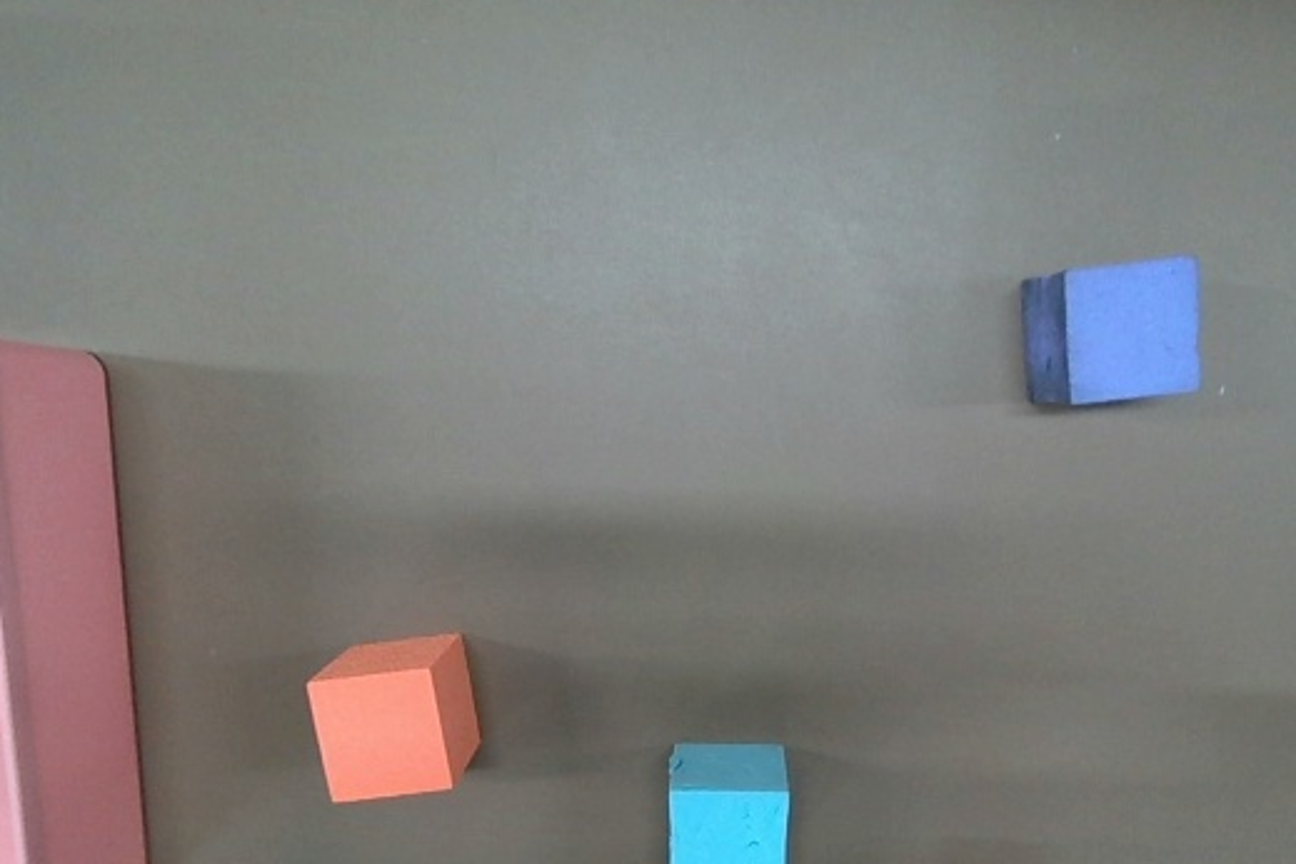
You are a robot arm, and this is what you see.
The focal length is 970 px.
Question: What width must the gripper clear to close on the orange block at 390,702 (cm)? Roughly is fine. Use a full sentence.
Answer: A grasp on the orange block at 390,702 requires a jaw opening of about 7 cm.

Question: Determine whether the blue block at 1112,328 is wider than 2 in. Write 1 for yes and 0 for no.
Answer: 1

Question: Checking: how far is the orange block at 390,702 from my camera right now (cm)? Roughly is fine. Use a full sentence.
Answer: The range from the camera to the orange block at 390,702 is 46 cm.

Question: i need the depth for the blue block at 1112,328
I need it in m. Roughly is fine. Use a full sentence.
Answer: From where the picture was taken, the blue block at 1112,328 is about 0.42 m away.

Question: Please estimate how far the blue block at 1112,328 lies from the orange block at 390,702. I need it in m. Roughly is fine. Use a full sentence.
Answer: The orange block at 390,702 lies at a distance from the blue block at 1112,328 of about 0.37 m.

